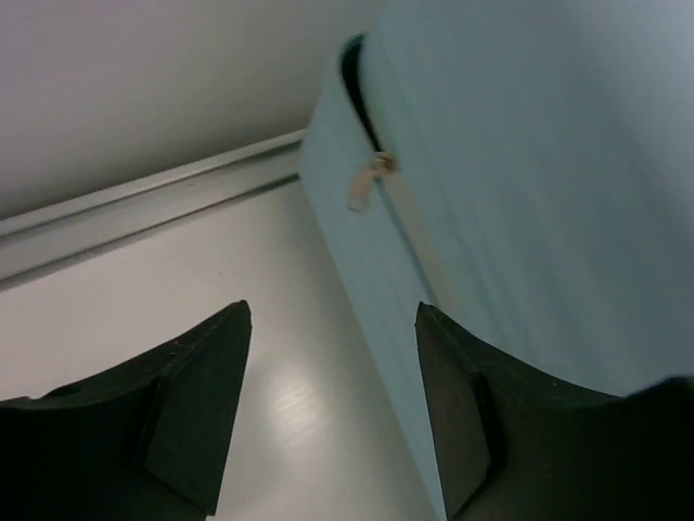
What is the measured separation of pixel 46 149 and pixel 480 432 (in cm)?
31.5

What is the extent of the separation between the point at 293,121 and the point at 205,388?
1.074 feet

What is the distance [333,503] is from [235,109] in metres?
0.300

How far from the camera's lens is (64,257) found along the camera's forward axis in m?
0.279

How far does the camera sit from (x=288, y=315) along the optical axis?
0.312 meters

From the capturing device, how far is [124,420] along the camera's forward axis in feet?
0.220

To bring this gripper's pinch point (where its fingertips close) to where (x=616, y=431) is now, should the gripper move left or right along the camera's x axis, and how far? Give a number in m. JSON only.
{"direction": "right", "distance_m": 0.034}

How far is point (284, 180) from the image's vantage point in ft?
1.154

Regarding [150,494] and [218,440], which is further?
[218,440]

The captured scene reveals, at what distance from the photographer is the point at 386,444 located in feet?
0.996

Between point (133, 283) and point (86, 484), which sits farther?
point (133, 283)

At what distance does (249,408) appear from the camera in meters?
0.282

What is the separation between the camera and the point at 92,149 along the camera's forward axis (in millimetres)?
295

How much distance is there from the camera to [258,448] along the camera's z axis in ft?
0.903

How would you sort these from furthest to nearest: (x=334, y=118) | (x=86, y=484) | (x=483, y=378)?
(x=334, y=118) > (x=483, y=378) > (x=86, y=484)

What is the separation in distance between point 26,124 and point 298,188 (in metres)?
0.182

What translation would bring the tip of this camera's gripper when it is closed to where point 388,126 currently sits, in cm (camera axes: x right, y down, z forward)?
(2.6, -8.6, 6.5)

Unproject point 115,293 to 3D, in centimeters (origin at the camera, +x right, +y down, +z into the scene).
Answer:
(-15.6, 2.2, 27.9)

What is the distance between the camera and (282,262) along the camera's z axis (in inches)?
12.77

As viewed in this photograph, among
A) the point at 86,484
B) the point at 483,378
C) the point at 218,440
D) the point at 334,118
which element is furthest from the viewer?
the point at 334,118

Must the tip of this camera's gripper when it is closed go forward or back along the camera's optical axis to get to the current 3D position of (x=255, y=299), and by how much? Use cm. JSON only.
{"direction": "forward", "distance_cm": 15.9}

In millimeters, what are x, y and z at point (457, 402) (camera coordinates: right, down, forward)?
(23, 31, 93)

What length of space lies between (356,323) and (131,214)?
0.184 meters

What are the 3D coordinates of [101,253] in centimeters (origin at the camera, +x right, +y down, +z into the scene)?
(-16.9, -0.5, 28.6)

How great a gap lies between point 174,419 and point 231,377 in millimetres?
40

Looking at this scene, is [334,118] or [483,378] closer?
[483,378]

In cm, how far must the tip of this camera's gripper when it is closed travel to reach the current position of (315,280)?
18.0
